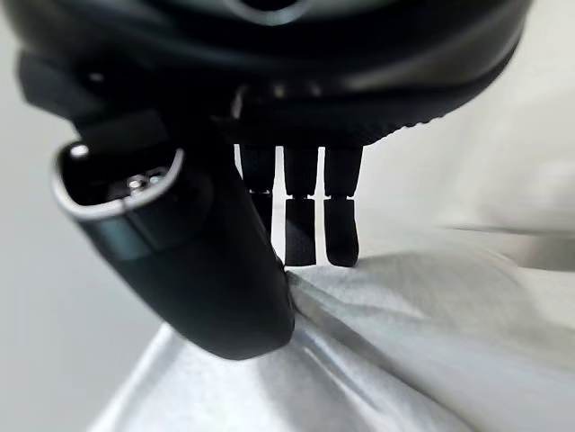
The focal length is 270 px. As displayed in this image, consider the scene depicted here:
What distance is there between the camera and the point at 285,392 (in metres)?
0.108

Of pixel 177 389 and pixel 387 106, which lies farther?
pixel 177 389

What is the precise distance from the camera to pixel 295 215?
13.5 cm

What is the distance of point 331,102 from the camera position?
0.193ft

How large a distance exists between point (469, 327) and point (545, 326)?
5.3cm

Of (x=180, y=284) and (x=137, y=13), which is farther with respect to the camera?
(x=180, y=284)

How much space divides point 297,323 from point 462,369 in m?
0.067

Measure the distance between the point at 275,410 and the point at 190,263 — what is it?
0.257 feet

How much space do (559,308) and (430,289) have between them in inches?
3.23

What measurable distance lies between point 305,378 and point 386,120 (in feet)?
0.326

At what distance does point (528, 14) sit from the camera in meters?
0.255

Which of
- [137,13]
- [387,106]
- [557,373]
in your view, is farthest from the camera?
[557,373]

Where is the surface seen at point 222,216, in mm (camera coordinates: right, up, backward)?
(-15, 2, -63)

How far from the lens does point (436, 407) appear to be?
0.315 ft

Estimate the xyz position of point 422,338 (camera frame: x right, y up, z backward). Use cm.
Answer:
(5.6, -4.7, -11.2)

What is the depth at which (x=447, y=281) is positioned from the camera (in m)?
0.164

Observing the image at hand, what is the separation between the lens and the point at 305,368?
0.113 m

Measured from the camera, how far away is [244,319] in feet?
0.268

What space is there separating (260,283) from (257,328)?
0.061 ft

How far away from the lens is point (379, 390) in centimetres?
9.8

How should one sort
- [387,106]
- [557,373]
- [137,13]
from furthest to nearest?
[557,373], [387,106], [137,13]

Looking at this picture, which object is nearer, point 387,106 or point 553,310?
point 387,106

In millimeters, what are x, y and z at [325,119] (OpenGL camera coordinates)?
(9, 25, -65)
